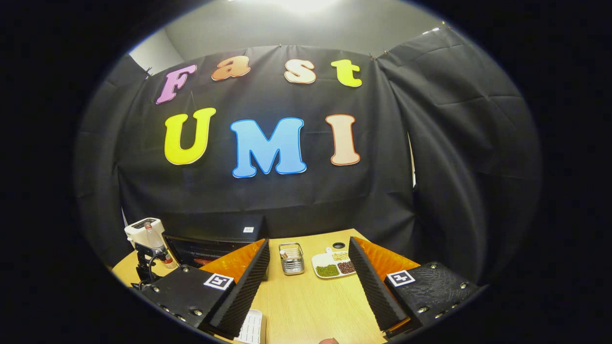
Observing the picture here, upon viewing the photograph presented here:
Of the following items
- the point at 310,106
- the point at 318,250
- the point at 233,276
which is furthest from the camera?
the point at 310,106

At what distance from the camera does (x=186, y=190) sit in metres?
0.606

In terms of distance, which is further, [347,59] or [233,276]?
[347,59]

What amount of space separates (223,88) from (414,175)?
119.1cm

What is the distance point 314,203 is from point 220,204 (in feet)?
1.450

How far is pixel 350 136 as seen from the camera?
2.519 feet

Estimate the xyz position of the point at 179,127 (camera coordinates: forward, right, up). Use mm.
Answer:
(586, -651, 266)

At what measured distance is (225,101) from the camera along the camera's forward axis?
648 mm

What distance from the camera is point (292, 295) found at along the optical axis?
303 millimetres

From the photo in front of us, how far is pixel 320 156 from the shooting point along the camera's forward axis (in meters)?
0.737

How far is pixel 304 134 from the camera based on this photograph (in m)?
0.726

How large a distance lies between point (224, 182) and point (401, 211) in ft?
3.081

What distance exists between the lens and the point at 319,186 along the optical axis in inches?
28.81

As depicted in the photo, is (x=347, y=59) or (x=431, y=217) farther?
(x=347, y=59)

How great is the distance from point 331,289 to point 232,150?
2.336 ft

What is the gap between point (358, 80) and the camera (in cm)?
81.0

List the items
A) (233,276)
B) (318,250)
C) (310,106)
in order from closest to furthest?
1. (233,276)
2. (318,250)
3. (310,106)

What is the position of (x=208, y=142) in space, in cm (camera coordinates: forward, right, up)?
(63.1, -45.8, 16.3)

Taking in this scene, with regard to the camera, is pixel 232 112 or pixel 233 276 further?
pixel 232 112

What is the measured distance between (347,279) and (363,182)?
544mm

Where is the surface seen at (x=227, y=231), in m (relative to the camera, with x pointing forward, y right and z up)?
(0.390, -0.231, -0.197)

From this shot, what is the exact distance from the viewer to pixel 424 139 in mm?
661

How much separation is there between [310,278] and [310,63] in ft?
3.886
